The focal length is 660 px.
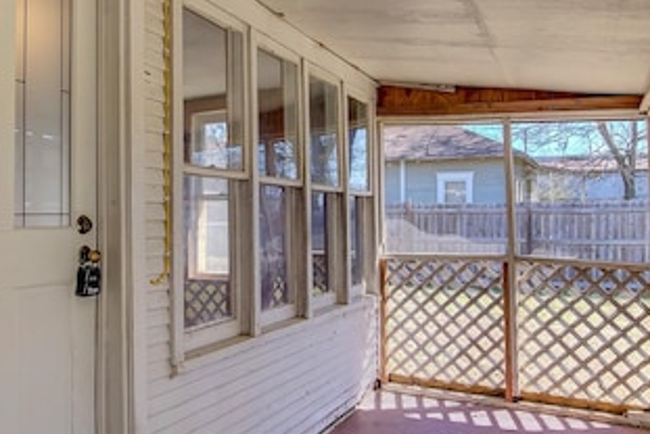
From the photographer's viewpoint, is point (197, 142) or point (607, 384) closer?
point (197, 142)

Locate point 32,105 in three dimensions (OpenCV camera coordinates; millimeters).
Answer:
(-837, -319, 1764)

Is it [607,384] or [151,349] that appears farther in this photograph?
[607,384]

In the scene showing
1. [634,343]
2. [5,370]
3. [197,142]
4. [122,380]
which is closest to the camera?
[5,370]

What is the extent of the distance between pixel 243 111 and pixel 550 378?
2.97 m

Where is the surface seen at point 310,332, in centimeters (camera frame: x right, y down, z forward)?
(-10, 61, 351)

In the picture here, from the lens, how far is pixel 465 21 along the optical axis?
9.71ft

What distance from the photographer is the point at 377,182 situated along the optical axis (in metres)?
4.70

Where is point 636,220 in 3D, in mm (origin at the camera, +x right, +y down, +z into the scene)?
(1947, 11, 4501)

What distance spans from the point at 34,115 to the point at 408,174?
3.41 m

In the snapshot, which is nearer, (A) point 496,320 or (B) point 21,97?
(B) point 21,97

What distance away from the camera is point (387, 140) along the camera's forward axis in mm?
4880

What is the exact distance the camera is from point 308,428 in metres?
3.52

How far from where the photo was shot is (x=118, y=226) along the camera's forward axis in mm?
1949

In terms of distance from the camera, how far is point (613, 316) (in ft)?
14.5

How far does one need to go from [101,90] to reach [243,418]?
1.54m

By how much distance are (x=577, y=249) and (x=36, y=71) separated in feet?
12.4

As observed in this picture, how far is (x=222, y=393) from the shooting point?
262 cm

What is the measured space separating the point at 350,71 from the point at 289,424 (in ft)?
7.05

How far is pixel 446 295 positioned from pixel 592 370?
39.7 inches

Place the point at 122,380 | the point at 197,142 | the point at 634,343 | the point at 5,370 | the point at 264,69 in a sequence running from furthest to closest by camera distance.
the point at 634,343, the point at 264,69, the point at 197,142, the point at 122,380, the point at 5,370

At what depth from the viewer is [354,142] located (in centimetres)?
432

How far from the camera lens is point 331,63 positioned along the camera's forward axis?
3.81 metres
